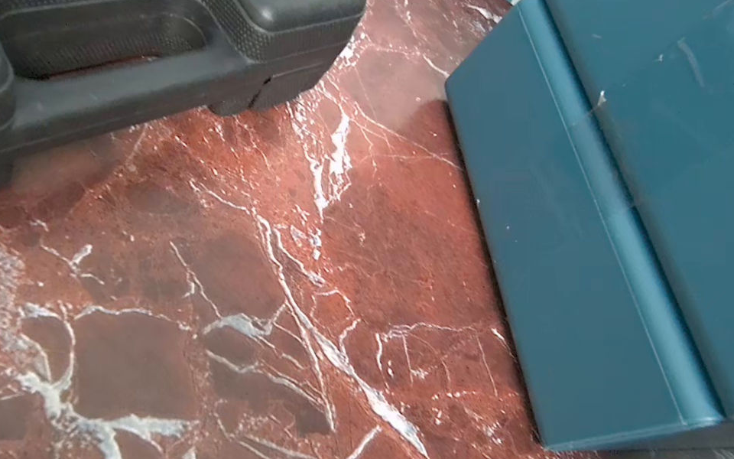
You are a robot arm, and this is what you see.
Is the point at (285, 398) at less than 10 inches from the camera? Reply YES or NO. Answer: YES
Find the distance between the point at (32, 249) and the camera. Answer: 6.5 inches
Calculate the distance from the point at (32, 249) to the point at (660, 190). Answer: 9.2 inches
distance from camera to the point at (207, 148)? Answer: 8.9 inches
